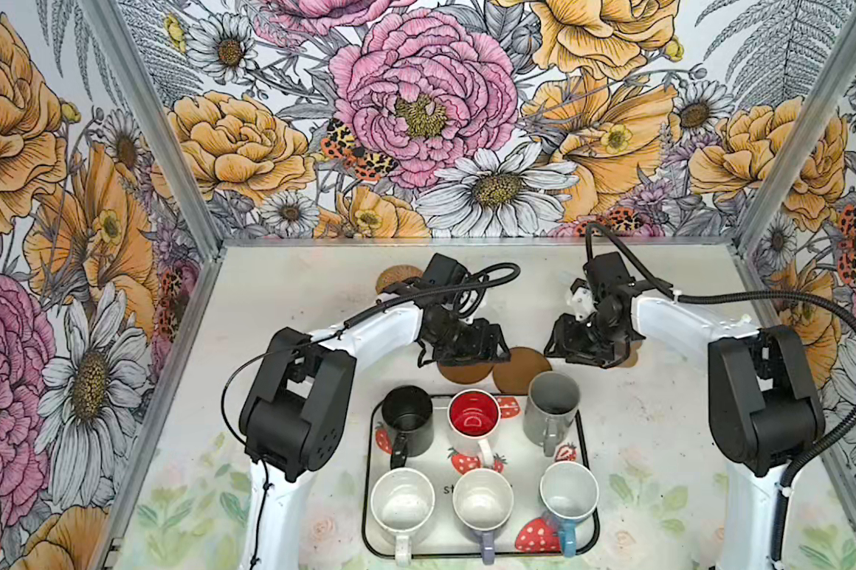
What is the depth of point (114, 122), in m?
0.94
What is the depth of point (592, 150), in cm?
111.4
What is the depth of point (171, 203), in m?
1.12
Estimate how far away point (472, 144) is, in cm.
110.1
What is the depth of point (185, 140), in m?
1.09
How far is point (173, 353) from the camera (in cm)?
112.0
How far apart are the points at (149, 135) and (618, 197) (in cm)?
93.5
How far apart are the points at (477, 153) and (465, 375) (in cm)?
43.9
